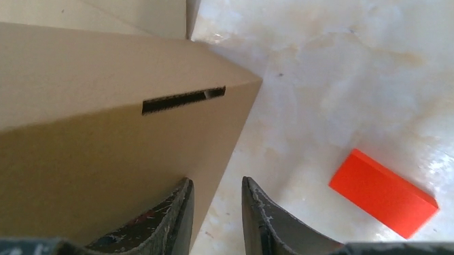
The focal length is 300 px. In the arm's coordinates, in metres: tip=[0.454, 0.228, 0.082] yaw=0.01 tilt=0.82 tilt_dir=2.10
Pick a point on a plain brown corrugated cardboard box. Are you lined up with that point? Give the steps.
Plain brown corrugated cardboard box: at (60, 162)
Where the gripper would land if lowered vertically: (260, 158)
Offset right in the image ≈ -0.003 m
Offset up in the image ≈ 0.028 m
Image right, in the arm's axes = (cos(yaw), sin(yaw)) = (cos(0.01), sin(0.01)) = (1.000, 0.010)
Image up, in the arm's axes = (-sin(yaw), cos(yaw)) = (-0.010, 1.000)
Move = offset right · image right + offset up · image up = -0.003 · (1.000, 0.010) + 0.028 · (-0.010, 1.000) = (-0.003, 0.028) m
New position = tip + move = (0.454, 0.228) + (-0.003, 0.028) = (0.451, 0.256) m
Distance to move = √((-0.003)² + 0.028²) = 0.028 m
Lined up (within 0.02 m)? 0.028 ≥ 0.02, so no
